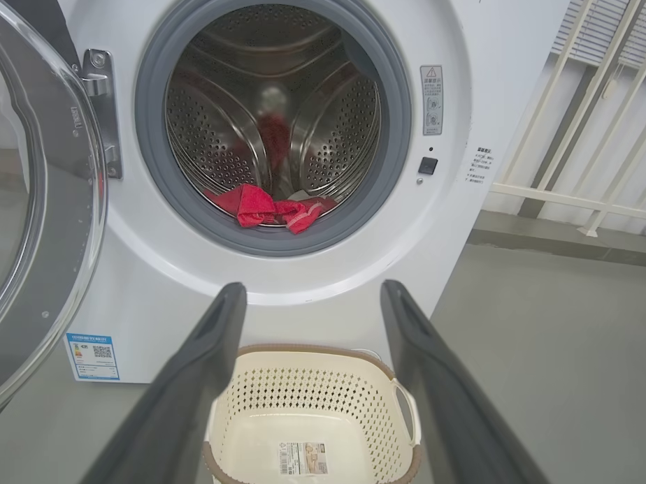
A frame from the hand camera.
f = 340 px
- If I'm looking through this camera, how far away is point (326, 90)? A rough figure will do. Tell me briefly.
- 74cm, roughly.
- Tell me if point (382, 137) is nearer to the camera than 100cm. Reply YES or NO.
- YES
- Guess how far point (628, 70) is from the lens. A rough figure will do. Answer in a sentence.
- The camera is 149cm from point (628, 70).
- What's the distance from my viewpoint to point (624, 422)? A rough figure will do. Answer in a sentence.
- Its depth is about 78cm.
